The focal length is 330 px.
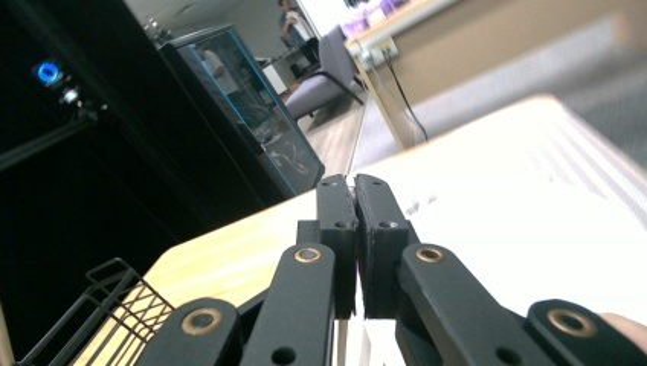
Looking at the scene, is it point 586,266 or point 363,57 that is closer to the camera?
point 586,266

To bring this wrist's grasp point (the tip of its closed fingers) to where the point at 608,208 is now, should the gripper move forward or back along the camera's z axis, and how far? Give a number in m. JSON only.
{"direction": "forward", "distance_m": 0.125}

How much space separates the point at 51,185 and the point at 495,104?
6.956 ft

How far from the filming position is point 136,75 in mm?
1383

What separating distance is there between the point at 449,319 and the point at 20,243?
1.435 metres

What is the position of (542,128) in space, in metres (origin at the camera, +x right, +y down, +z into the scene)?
(0.259, -0.064, 0.388)

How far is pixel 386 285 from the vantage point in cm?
8.1

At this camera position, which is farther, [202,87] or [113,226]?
[202,87]

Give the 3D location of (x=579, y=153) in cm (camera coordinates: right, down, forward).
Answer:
(25.4, -2.9, 32.6)

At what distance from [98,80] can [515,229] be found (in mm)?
1647

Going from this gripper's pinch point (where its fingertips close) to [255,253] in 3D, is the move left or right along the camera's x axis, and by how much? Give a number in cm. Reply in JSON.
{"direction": "left", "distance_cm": 11.5}

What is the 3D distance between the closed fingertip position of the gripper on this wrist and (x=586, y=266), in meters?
0.216

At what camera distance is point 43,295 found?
3.524 ft

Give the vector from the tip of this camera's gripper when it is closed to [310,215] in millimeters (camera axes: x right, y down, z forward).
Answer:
(-28, 46, 417)

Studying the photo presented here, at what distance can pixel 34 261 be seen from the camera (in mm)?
1082

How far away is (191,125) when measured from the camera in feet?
4.797

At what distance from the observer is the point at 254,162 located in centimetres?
160.6

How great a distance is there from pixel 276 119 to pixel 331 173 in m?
0.573

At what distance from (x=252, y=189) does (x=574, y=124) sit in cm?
138.0

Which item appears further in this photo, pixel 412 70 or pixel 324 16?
pixel 324 16

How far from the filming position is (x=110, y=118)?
1.422 m

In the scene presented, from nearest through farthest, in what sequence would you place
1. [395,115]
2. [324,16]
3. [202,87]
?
1. [202,87]
2. [395,115]
3. [324,16]

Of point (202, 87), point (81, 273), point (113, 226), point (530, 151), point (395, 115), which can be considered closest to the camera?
point (530, 151)

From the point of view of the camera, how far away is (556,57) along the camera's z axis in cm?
194.2

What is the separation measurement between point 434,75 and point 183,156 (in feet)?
3.946

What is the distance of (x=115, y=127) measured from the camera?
4.789 feet

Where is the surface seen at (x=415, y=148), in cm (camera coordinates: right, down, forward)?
(14.6, -5.3, 52.0)
